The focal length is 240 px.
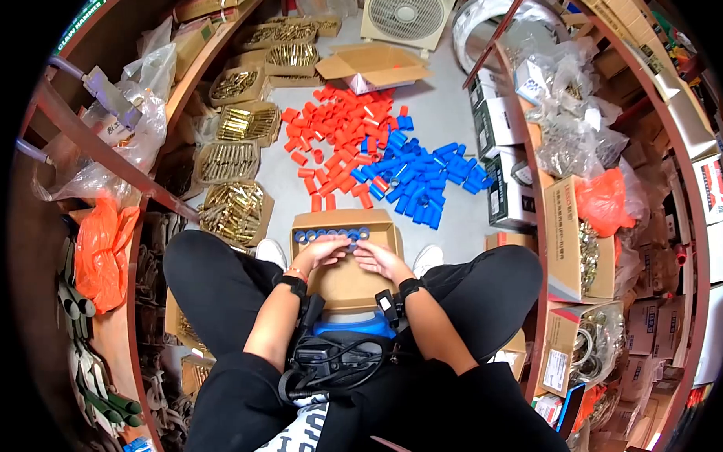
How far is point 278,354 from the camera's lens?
26.3cm

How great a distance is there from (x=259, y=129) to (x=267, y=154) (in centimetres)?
10.2

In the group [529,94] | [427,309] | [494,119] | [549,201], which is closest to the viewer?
[427,309]

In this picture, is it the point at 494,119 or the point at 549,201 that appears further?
the point at 494,119

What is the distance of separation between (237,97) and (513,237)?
1038 mm

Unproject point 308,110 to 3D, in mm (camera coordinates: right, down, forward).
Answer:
(-189, -406, 768)

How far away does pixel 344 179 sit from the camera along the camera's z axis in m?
0.73

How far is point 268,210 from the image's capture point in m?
0.68

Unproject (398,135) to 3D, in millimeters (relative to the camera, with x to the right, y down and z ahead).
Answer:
(123, -312, 787)

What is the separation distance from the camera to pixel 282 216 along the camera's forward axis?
720mm

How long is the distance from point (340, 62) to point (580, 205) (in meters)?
0.84

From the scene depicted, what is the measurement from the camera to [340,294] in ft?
2.16

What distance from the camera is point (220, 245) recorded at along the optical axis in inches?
12.87

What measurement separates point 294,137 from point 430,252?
1.886ft

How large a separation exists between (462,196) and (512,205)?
18.3 cm

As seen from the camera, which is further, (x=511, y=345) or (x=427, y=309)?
(x=511, y=345)

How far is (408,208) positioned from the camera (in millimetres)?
739

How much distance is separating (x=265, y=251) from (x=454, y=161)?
26.77 inches

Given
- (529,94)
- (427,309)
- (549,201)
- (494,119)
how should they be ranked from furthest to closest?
(494,119) > (529,94) > (549,201) > (427,309)

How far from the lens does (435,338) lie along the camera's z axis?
0.30 meters

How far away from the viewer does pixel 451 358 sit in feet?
0.87

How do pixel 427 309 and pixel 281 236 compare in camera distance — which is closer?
pixel 427 309

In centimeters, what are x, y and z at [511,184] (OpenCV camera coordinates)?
(49.4, -14.2, 68.0)
